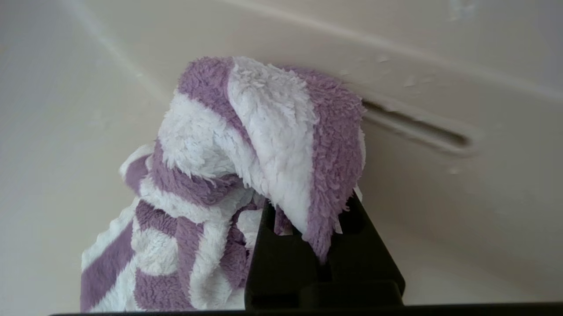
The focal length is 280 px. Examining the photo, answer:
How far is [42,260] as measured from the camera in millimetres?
213

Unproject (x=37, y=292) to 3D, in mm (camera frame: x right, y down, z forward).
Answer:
(-182, 99, 207)

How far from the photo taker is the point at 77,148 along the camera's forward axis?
0.768ft

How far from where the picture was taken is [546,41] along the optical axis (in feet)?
0.287

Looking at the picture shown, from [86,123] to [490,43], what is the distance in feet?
0.894

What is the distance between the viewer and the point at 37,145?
0.751 feet

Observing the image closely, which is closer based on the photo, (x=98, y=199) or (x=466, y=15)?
(x=466, y=15)

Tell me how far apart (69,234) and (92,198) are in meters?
0.031

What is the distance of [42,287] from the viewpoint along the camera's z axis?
208mm

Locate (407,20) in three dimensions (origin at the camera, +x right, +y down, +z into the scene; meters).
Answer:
(0.044, -0.050, 0.100)

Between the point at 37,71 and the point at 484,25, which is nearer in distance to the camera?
the point at 484,25

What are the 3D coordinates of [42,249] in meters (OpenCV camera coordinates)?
(-0.185, 0.070, 0.215)

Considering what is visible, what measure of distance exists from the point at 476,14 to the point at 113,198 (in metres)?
0.257

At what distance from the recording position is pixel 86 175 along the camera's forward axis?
23.1 cm

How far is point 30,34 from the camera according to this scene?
0.681ft

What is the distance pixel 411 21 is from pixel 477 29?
21 millimetres

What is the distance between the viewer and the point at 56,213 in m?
0.223

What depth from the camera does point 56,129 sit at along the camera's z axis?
0.232 m

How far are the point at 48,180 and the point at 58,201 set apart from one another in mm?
19

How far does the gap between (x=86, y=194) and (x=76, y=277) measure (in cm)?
6.3
